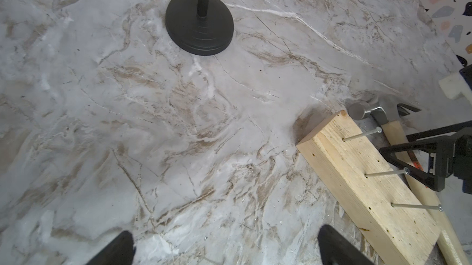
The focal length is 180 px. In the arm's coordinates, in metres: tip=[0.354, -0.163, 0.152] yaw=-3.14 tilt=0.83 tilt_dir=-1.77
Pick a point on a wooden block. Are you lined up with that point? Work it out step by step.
Wooden block: at (401, 232)
Going straight down, the gripper lands at: (195, 220)
Offset right in the image ≈ 0.264 m
Offset up in the image ≈ -0.015 m
Image right, in the arm's axes = (cos(yaw), sin(yaw)) = (cos(-3.14), sin(-3.14)) = (-1.000, -0.002)
Image up, in the arm's axes = (-sin(yaw), cos(yaw)) = (0.002, -1.000)
Move = offset right × image right + offset up × image up = 0.264 × (-1.000, -0.002) + (-0.015) × (0.002, -1.000) = (-0.264, 0.014) m
Goal = tip + move = (0.354, -0.163) + (-0.264, 0.014) = (0.090, -0.149) m
Distance to move = √((-0.264)² + 0.014²) = 0.264 m
Lined up (within 0.02 m)? 0.264 ≥ 0.02, so no
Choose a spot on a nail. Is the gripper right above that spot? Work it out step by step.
Nail: at (404, 170)
Going straight down, the gripper lands at: (195, 220)
Offset right in the image ≈ 0.253 m
Offset up in the image ≈ 0.054 m
Image right, in the arm's axes = (cos(yaw), sin(yaw)) = (cos(-3.14), sin(-3.14)) = (-1.000, -0.002)
Image up, in the arm's axes = (-sin(yaw), cos(yaw)) = (0.002, -1.000)
Move = offset right × image right + offset up × image up = 0.253 × (-1.000, -0.002) + 0.054 × (0.002, -1.000) = (-0.253, -0.055) m
Goal = tip + move = (0.354, -0.163) + (-0.253, -0.055) = (0.101, -0.218) m
Distance to move = √((-0.253)² + (-0.055)²) = 0.259 m
Lined up (within 0.02 m)? 0.259 ≥ 0.02, so no
